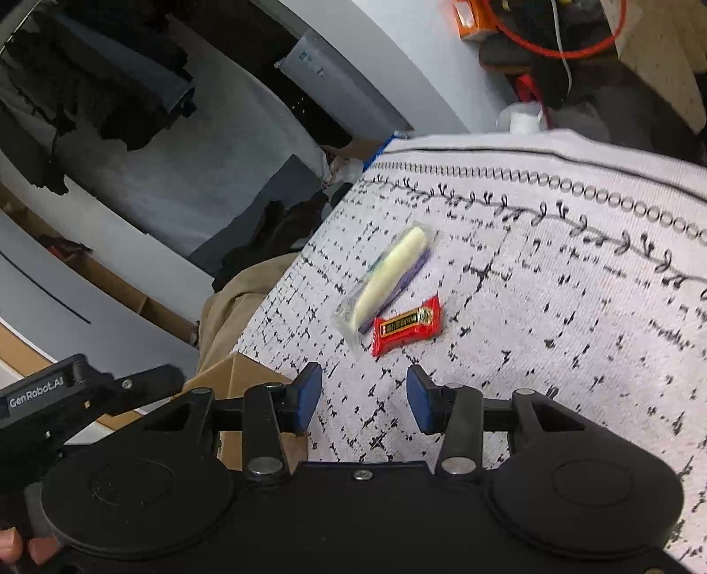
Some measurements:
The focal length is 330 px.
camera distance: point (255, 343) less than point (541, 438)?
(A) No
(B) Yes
(A) No
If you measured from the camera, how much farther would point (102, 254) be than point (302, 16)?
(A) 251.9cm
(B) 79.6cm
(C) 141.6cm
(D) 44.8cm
(B) 79.6cm
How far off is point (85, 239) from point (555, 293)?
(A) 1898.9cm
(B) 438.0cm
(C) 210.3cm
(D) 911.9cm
(C) 210.3cm
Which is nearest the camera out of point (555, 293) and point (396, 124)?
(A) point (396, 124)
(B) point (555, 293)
(B) point (555, 293)
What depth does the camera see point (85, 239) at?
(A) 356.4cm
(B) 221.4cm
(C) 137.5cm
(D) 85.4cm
(C) 137.5cm
